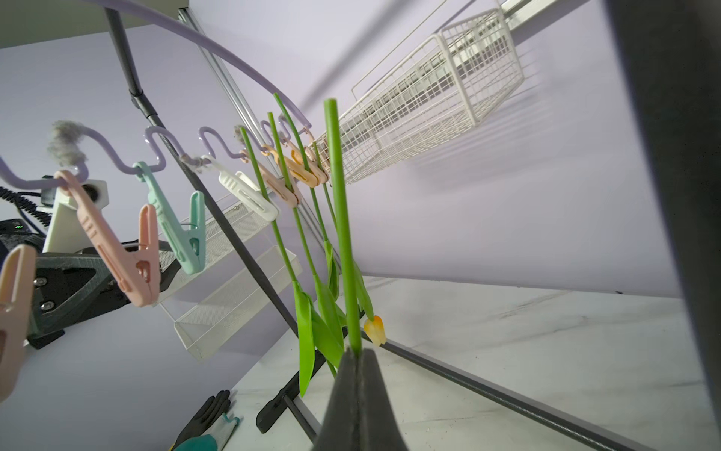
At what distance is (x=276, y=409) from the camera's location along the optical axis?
1.694ft

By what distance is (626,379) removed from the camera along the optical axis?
28.2cm

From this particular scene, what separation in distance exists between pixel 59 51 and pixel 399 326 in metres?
1.014

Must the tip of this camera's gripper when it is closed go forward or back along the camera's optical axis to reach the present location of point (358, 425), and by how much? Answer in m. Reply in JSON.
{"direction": "back", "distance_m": 0.030}

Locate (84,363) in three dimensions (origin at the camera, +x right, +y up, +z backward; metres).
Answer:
(-0.627, -0.309, -0.582)

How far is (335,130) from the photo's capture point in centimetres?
8.4

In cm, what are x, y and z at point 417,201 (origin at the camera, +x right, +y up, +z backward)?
(13.6, 4.0, -56.4)

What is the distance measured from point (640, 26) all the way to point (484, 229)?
0.306 m

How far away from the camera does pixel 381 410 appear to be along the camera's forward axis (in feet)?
0.218

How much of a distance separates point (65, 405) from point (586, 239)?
1.067 m

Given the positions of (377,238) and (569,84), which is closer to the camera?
(569,84)

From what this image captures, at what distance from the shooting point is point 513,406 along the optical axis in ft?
1.021

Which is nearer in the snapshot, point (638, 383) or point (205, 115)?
point (638, 383)

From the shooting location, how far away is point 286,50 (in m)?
0.586

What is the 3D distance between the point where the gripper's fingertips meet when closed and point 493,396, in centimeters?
34.0

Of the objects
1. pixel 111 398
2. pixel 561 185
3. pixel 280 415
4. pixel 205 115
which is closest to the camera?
pixel 561 185

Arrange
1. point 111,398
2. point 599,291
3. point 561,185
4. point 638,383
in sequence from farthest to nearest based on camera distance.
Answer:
point 111,398 → point 599,291 → point 561,185 → point 638,383

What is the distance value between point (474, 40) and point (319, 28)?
0.322m

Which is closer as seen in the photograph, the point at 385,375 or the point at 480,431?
the point at 480,431

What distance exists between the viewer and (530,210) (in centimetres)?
41.0

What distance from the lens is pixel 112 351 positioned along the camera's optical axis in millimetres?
611

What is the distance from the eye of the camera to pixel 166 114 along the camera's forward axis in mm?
724

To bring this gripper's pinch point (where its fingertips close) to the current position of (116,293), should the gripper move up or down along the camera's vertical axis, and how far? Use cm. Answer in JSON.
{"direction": "down", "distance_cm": 2.3}

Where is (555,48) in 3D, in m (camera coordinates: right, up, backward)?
(0.236, 0.189, -0.298)

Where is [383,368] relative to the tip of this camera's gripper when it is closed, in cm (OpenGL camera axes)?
(5.1, -20.9, -38.2)

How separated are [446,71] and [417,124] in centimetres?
10.7

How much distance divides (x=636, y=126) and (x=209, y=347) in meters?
0.838
